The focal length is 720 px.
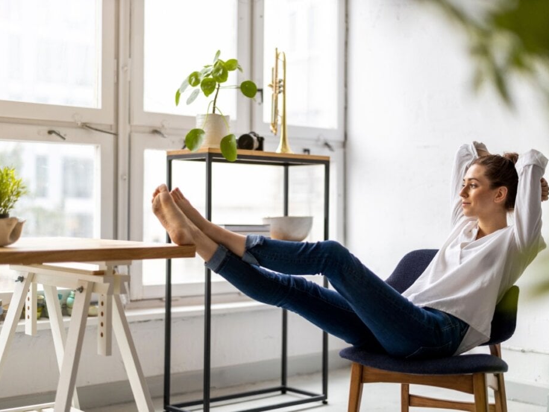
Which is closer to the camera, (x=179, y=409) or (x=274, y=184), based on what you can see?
(x=179, y=409)

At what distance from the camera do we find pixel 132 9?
3155mm

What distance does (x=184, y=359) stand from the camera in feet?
10.6

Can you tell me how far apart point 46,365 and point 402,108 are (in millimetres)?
2082

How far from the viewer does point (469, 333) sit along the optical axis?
2173 mm

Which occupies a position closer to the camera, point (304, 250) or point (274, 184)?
point (304, 250)

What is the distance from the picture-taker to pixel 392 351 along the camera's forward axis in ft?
6.86

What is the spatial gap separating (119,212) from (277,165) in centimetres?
81

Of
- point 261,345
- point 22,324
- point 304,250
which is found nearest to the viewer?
point 304,250

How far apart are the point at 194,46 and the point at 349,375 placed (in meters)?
1.84

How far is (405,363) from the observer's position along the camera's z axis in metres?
2.02

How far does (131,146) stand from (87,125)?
23cm

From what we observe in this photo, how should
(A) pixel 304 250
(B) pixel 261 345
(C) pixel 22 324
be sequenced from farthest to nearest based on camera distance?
1. (B) pixel 261 345
2. (C) pixel 22 324
3. (A) pixel 304 250

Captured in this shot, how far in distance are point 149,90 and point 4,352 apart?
1466 mm

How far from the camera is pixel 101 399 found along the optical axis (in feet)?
9.78

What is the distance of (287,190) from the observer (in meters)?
3.38

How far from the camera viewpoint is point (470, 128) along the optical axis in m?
3.36

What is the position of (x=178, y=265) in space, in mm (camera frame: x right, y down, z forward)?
(-448, 274, 3338)

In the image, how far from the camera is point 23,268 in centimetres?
219

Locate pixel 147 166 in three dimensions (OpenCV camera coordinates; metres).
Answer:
(-0.58, -0.18, 3.25)

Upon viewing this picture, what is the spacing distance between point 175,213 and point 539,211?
1.09 meters

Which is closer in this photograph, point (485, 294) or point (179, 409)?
point (485, 294)

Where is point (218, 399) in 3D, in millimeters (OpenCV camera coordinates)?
(-241, 831, 3095)
